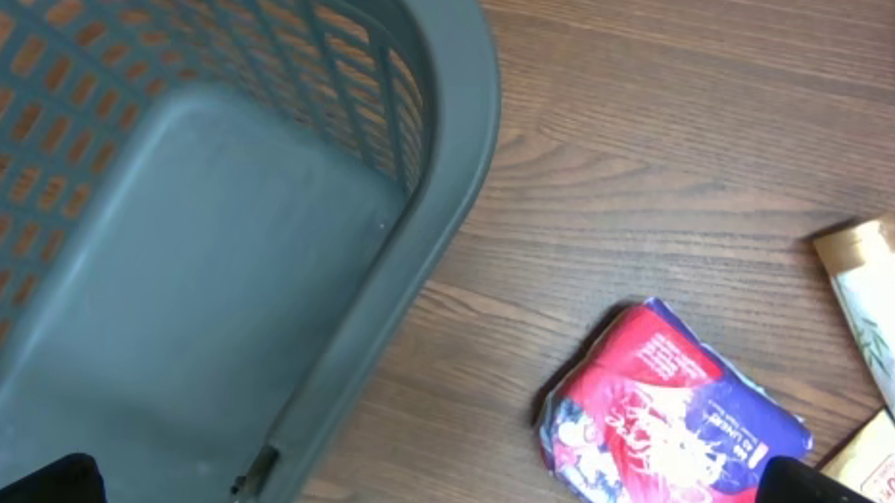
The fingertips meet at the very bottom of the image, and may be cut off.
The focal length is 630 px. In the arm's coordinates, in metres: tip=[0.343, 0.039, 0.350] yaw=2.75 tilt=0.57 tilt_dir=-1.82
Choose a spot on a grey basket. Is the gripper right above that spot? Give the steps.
Grey basket: pixel (150, 121)
Where the gripper would land: (458, 369)
Offset right in the image ≈ -0.228 m
Offset up in the image ≈ 0.177 m
Image right, in the arm's axes = (cos(yaw), sin(yaw)) = (cos(2.75), sin(2.75)) = (-0.924, 0.382)
Image up, in the arm's axes = (-sin(yaw), cos(yaw)) = (-0.382, -0.924)
Move = offset right × image right + offset up × image up = -0.228 × (-0.924, 0.382) + 0.177 × (-0.382, -0.924) = (0.143, -0.251) m
Target = tip + move = (0.343, 0.039) + (0.143, -0.251) = (0.486, -0.212) m
Distance to move = √(0.143² + (-0.251)²) = 0.289 m
Lined up (within 0.02 m)? 0.289 ≥ 0.02, so no
